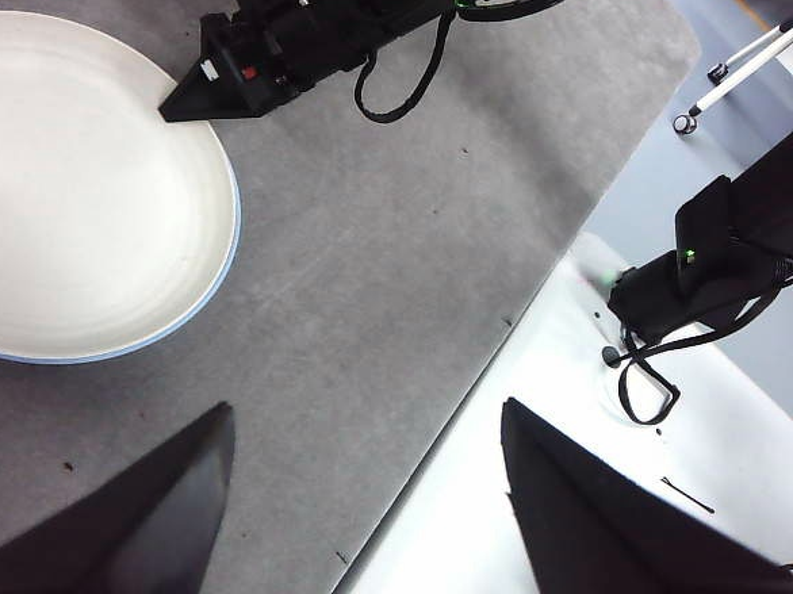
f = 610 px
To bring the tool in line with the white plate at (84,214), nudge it left.
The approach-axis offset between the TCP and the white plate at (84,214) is 22.7cm.
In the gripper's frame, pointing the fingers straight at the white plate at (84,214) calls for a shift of 16.0cm to the left and 2.0cm down.
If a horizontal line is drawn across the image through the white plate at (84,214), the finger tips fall below it.
